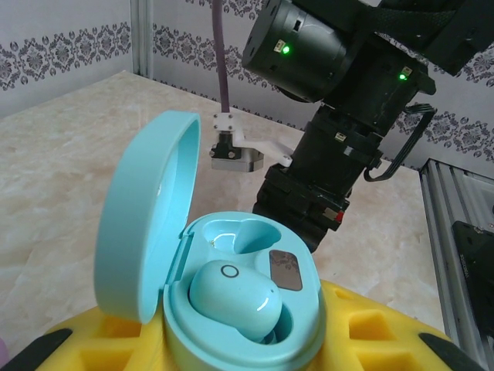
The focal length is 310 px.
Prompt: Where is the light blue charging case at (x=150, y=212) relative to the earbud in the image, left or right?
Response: left

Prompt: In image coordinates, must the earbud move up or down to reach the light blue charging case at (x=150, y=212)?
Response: up

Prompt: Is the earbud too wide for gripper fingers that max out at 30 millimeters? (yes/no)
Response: no

